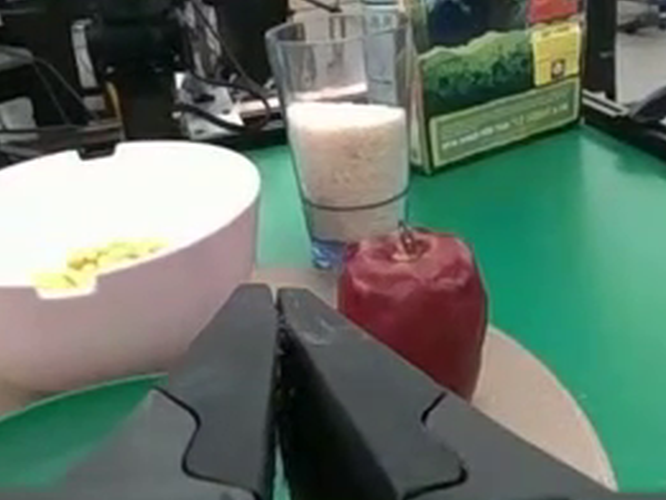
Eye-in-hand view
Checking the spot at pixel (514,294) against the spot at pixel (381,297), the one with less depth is the spot at pixel (381,297).
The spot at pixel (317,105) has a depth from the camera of 48.3 centimetres.
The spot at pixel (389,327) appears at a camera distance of 35.1 centimetres.
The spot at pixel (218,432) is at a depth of 6.7 centimetres.
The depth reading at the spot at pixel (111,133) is 79.6 centimetres.
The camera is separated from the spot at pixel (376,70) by 47.5 centimetres.
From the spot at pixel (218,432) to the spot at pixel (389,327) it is 28.6 centimetres.
